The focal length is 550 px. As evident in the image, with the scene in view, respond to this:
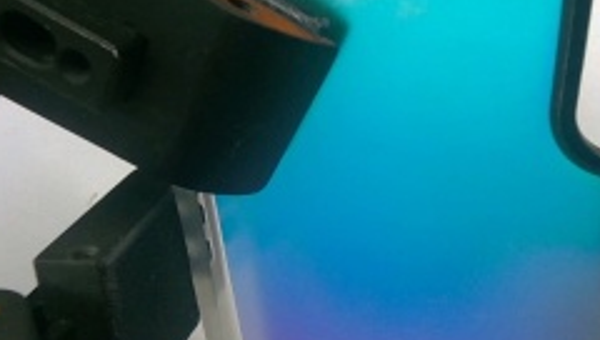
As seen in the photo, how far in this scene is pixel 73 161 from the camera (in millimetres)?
347

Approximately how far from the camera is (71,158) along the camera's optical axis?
13.76 inches

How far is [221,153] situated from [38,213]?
298 millimetres

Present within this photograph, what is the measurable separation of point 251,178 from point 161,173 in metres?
0.010

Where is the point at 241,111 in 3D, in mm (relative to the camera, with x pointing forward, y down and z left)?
(61, -6, 6)

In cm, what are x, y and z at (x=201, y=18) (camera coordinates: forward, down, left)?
(5.5, -1.5, 0.9)

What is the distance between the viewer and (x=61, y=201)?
329mm

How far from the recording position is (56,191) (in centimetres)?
33.5

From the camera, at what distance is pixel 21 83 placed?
0.065m

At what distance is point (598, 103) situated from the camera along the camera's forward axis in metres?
0.258

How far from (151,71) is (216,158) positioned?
12 mm

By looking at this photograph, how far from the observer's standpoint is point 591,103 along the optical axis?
10.23 inches

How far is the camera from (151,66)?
0.193ft

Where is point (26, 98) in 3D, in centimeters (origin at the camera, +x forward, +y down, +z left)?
(6.7, -0.8, 3.1)

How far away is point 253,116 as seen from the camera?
0.202ft
